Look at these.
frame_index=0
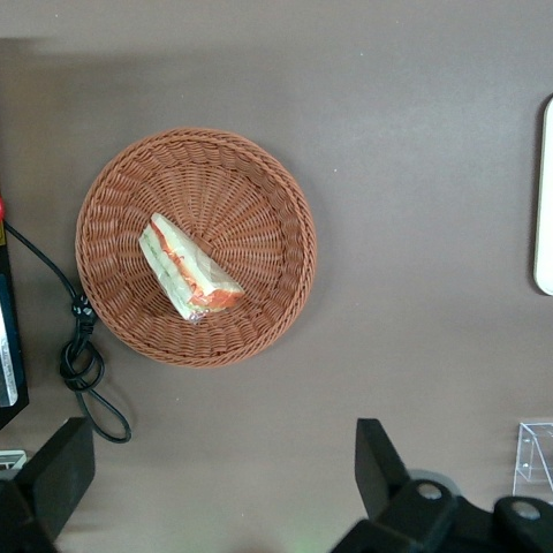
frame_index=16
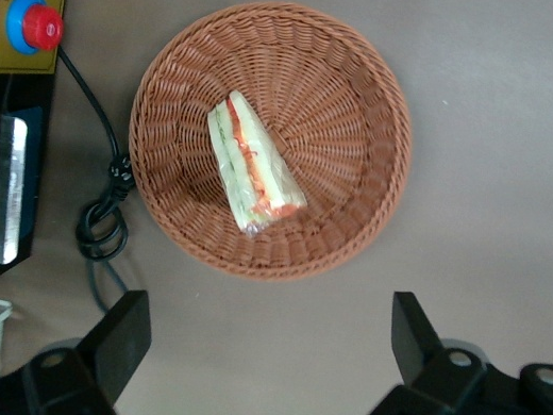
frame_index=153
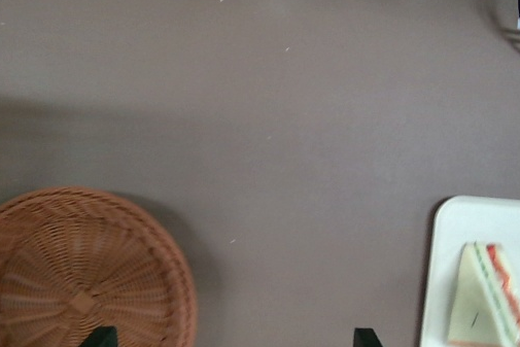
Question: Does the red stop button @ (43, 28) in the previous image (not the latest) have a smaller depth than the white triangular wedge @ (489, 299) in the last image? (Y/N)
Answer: Y

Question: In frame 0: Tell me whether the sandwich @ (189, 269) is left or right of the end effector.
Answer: left

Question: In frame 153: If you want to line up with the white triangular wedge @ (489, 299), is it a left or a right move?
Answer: right

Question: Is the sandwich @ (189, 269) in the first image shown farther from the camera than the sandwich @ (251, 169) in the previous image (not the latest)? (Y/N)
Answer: Y

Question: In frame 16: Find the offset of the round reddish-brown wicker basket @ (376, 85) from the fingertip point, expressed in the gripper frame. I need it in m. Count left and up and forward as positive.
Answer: (-0.086, 0.089, 0.270)

